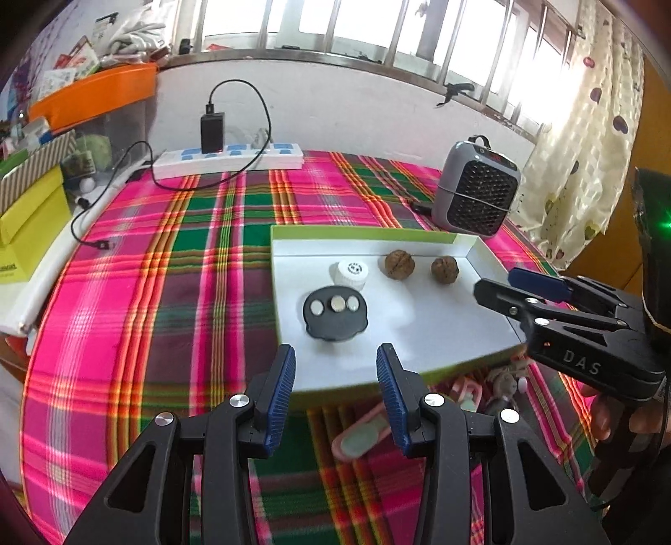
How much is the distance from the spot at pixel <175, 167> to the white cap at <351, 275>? Best guess: 33.5 centimetres.
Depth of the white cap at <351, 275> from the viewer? Close to 20.8 centimetres.
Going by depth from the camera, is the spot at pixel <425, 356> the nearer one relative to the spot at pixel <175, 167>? Yes
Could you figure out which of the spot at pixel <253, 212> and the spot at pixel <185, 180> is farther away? The spot at pixel <185, 180> is the farther one.
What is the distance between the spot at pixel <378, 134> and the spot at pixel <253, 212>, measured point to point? Somewhere around 40.2 centimetres.
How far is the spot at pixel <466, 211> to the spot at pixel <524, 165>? They're about 59.7 centimetres apart.
